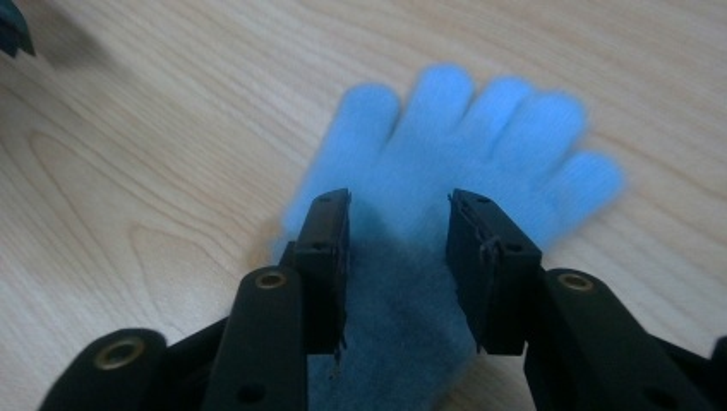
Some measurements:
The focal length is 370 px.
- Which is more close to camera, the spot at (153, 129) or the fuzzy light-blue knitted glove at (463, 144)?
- the fuzzy light-blue knitted glove at (463, 144)
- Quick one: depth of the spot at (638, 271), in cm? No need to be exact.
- 11 cm
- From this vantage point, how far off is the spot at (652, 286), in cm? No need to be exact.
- 11 cm
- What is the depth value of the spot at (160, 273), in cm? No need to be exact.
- 12 cm
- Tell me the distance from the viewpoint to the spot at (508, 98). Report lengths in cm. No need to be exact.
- 12 cm
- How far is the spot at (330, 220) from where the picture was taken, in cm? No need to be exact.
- 8 cm
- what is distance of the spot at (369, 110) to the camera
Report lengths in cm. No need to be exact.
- 12 cm
